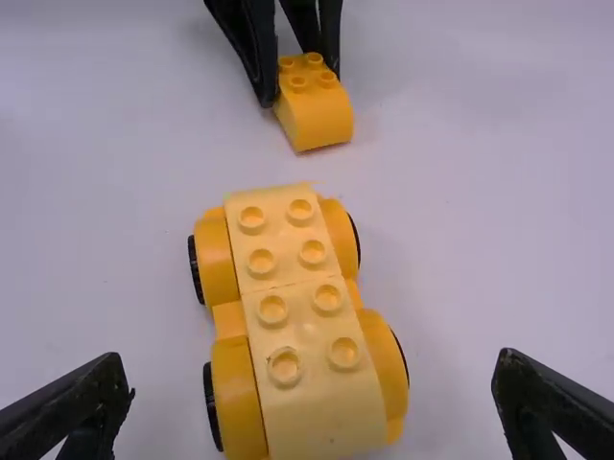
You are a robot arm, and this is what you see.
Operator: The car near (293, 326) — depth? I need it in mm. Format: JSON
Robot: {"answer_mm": 106}
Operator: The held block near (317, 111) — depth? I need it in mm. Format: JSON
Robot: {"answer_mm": 186}
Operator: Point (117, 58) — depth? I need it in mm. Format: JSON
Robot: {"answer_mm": 226}
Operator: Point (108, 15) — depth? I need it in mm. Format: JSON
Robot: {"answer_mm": 251}
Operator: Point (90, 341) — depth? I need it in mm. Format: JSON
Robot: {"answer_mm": 136}
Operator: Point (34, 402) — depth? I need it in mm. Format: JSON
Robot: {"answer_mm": 68}
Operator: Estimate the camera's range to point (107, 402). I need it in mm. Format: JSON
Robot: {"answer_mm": 87}
